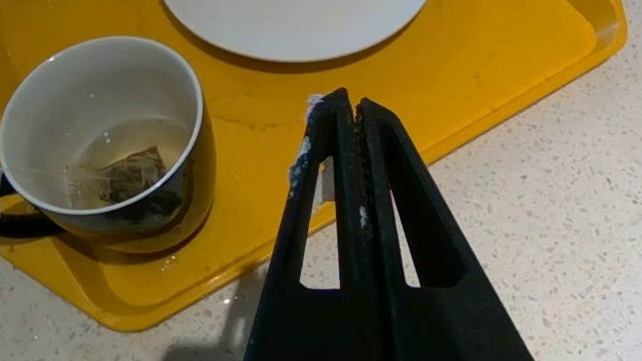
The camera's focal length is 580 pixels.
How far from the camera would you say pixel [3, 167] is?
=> About 24.0 centimeters
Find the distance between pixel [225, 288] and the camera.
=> About 31.9 centimeters
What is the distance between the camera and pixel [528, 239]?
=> About 33.5 centimeters
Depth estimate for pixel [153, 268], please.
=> About 32.1 centimeters
